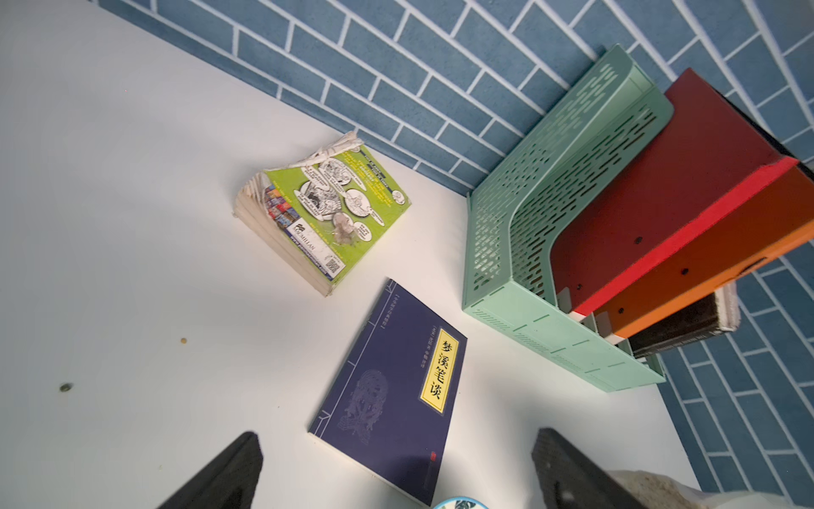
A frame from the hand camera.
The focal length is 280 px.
sideways move to the yellow title label at pixel x=439, y=375: right 4.8cm
TCP lateral offset to the orange folder at pixel x=685, y=269: right 33.5cm
fingertips to the mint file rack at pixel x=501, y=239 along approach axis: 31.3cm
the mint file rack at pixel x=501, y=239 left/right of gripper: right
